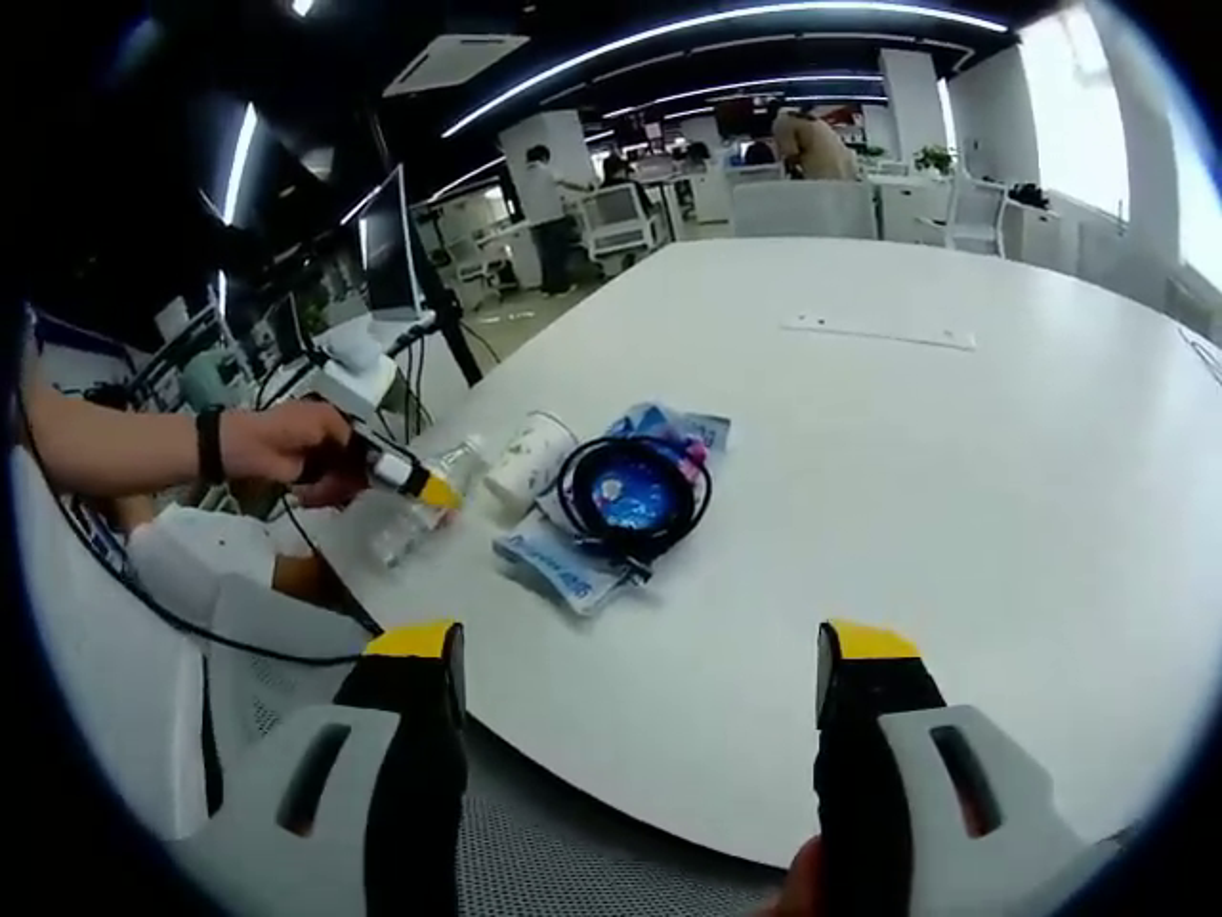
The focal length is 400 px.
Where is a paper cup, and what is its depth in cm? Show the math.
Location: (527, 467)
Opposite edges: (503, 502), (559, 420)
Size in pixels = sqrt((559 - 503)^2 + (502 - 420)^2) = 99 px
Real size ≈ 9.0 cm
Depth = focal length * real size / size in pixels = 400 * 9.0 / 99 = 36.4 cm
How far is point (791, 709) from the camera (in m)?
0.185
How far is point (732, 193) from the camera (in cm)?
104.5
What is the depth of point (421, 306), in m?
0.522
